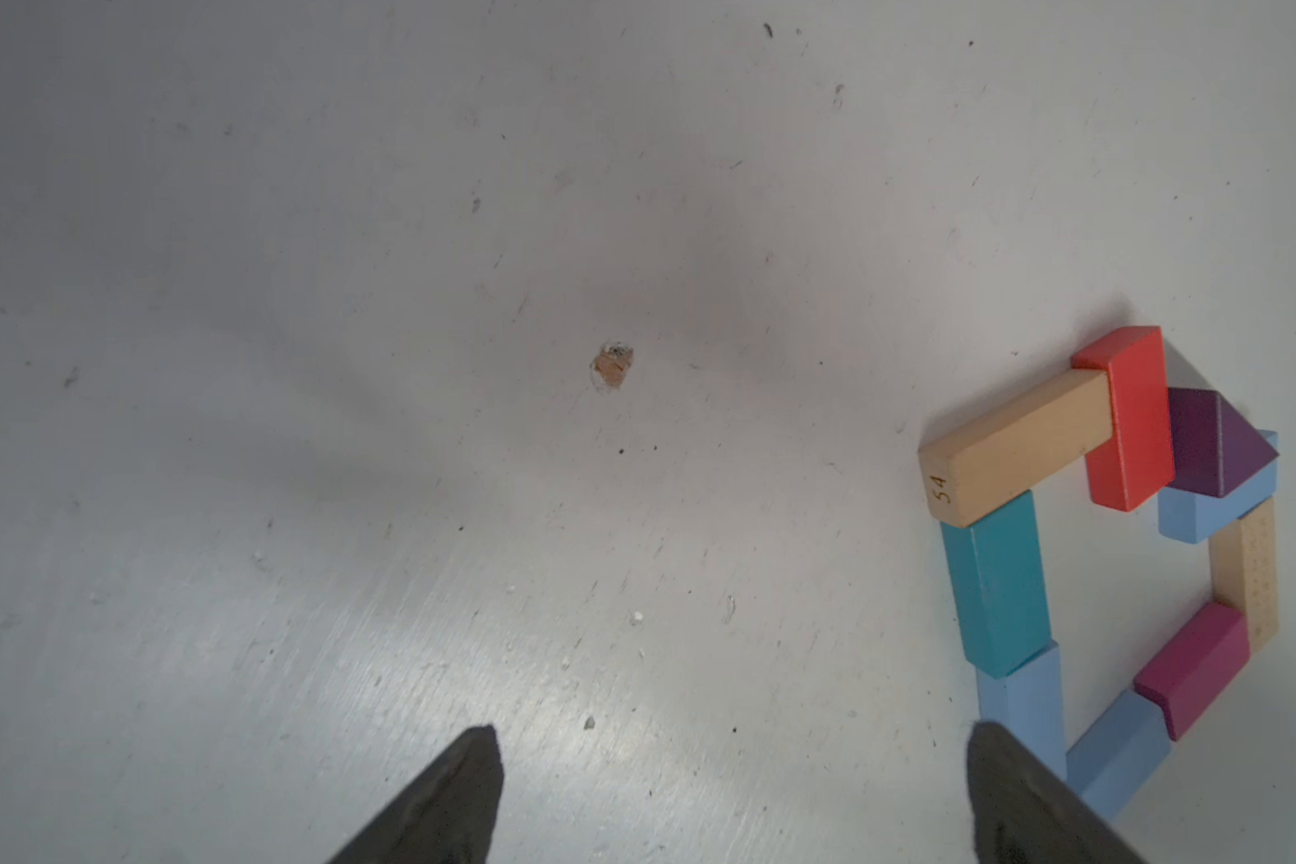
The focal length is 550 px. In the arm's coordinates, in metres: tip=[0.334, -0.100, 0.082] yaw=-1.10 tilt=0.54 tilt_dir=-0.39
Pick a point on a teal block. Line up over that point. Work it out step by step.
Teal block: at (994, 551)
Spot straight below the gripper: (595, 581)
Offset right in the image ≈ 0.136 m
Offset up in the image ≈ -0.008 m (as if seen from straight overhead; perspective puts the point's pixel above the landing spot)
Image right, in the arm's axes = (cos(yaw), sin(yaw)) = (cos(-1.10), sin(-1.10)) = (0.454, -0.891)
Image up, in the arm's axes = (-sin(yaw), cos(yaw)) = (0.891, 0.454)
Move = offset right · image right + offset up · image up = 0.136 · (0.454, -0.891) + (-0.008) · (0.891, 0.454) = (0.055, -0.125) m
Goal = tip + move = (0.334, -0.100) + (0.055, -0.125) = (0.389, -0.225) m
Length of the move = √(0.055² + (-0.125)²) = 0.137 m
Lined up before the move (within 0.02 m)? 0.137 ≥ 0.02, so no
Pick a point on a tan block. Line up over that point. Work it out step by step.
Tan block: at (994, 459)
Spot straight below the gripper: (595, 581)
Offset right in the image ≈ 0.132 m
Offset up in the image ≈ 0.024 m
Image right, in the arm's axes = (cos(yaw), sin(yaw)) = (cos(-1.10), sin(-1.10)) = (0.454, -0.891)
Image up, in the arm's axes = (-sin(yaw), cos(yaw)) = (0.891, 0.454)
Move = offset right · image right + offset up · image up = 0.132 · (0.454, -0.891) + 0.024 · (0.891, 0.454) = (0.081, -0.107) m
Goal = tip + move = (0.334, -0.100) + (0.081, -0.107) = (0.415, -0.207) m
Length of the move = √(0.081² + (-0.107)²) = 0.134 m
Lined up before the move (within 0.02 m)? 0.134 ≥ 0.02, so no
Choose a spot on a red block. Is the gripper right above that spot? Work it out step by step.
Red block: at (1126, 466)
Spot straight below the gripper: (595, 581)
Offset right in the image ≈ 0.202 m
Offset up in the image ≈ 0.016 m
Image right, in the arm's axes = (cos(yaw), sin(yaw)) = (cos(-1.10), sin(-1.10)) = (0.454, -0.891)
Image up, in the arm's axes = (-sin(yaw), cos(yaw)) = (0.891, 0.454)
Move = offset right · image right + offset up · image up = 0.202 · (0.454, -0.891) + 0.016 · (0.891, 0.454) = (0.106, -0.173) m
Goal = tip + move = (0.334, -0.100) + (0.106, -0.173) = (0.440, -0.273) m
Length of the move = √(0.106² + (-0.173)²) = 0.203 m
Lined up (within 0.02 m)? 0.203 ≥ 0.02, so no
